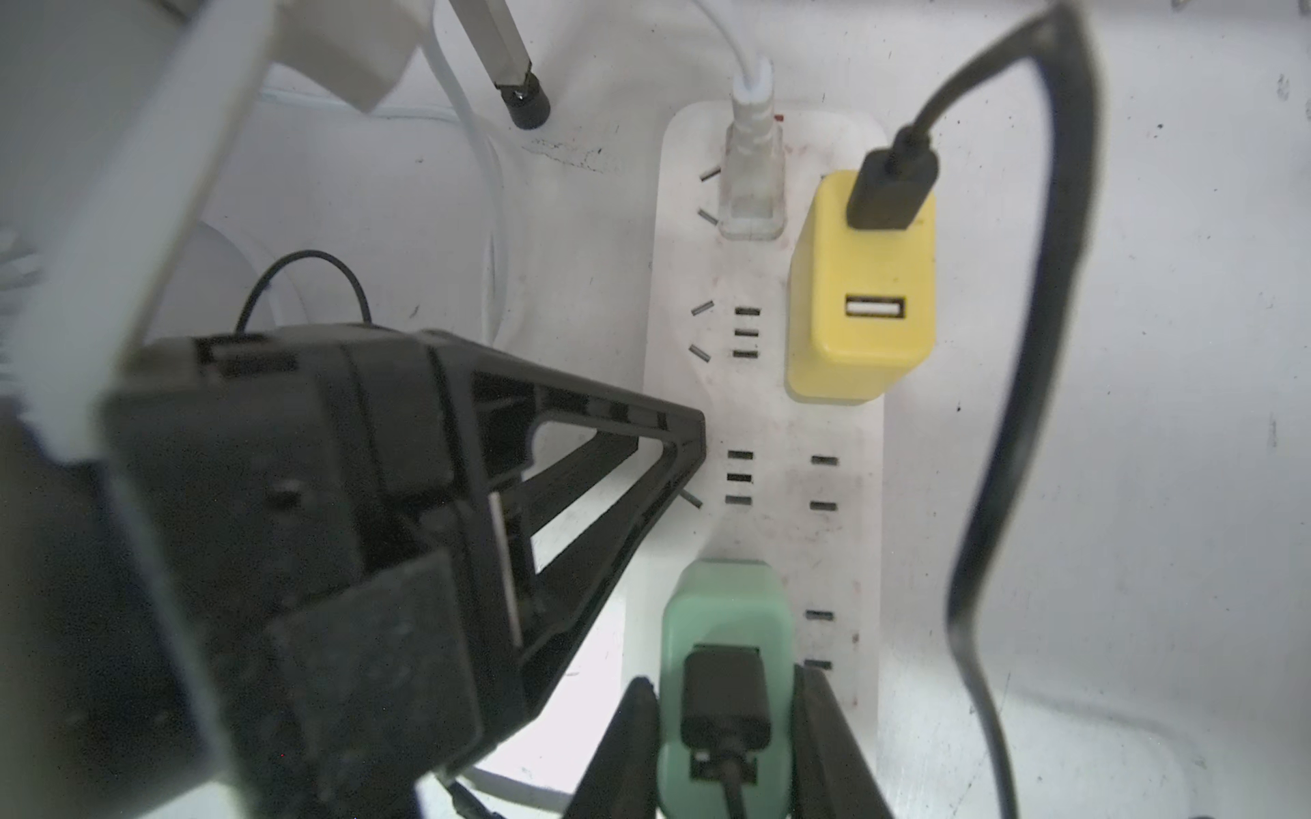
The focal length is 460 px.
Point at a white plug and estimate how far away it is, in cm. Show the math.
Position in the image: (753, 214)
Edge pixels: (751, 85), (751, 239)
Apparent size = 239 - 85 = 154 px
Physical size ~ 4.4 cm
Distance = focal length * physical size / apparent size = 460 * 4.4 / 154 = 13.1 cm
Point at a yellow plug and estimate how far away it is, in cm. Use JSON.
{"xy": [862, 308], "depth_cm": 9.6}
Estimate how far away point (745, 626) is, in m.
0.081
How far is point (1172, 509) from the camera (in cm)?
16.1
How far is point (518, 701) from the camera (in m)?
0.085
